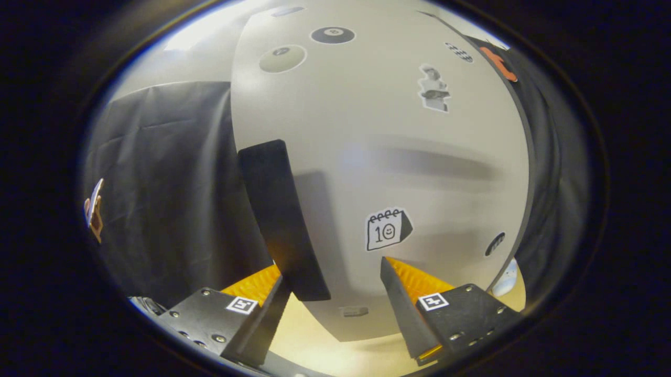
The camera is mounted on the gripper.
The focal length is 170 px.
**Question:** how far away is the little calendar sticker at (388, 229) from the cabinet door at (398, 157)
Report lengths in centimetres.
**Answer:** 5.6 cm

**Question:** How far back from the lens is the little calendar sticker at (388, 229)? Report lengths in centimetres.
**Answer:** 11.3 cm

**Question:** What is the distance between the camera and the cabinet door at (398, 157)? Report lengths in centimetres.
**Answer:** 10.0 cm

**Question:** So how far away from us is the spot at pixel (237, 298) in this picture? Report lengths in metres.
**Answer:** 0.065 m

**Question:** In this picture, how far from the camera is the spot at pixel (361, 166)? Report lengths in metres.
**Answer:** 0.101 m

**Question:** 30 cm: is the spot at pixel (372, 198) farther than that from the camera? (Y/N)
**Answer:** N

